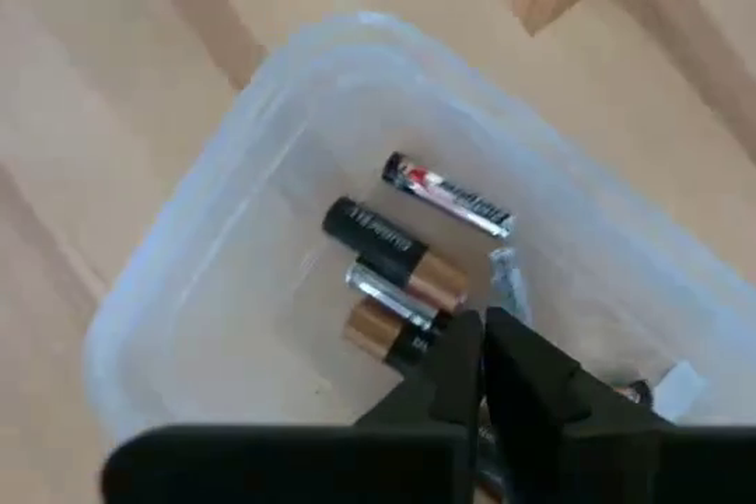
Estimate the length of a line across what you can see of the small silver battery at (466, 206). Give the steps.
Physical size ≈ 4.4 cm
Endpoints: (385, 164), (512, 230)
Size in the image = √((512 - 385)² + (230 - 164)²) = 143 px
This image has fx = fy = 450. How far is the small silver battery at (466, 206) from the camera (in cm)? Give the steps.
Distance from the camera = focal length × physical size / size in the image = 450 × 4.4 / 143 = 13.8 cm
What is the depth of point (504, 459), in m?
0.088
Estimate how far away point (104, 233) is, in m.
0.168
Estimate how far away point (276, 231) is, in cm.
15.9
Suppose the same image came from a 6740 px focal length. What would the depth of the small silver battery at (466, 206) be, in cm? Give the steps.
Distance from the camera = focal length × physical size / size in the image = 6740 × 4.4 / 143 = 207.4 cm
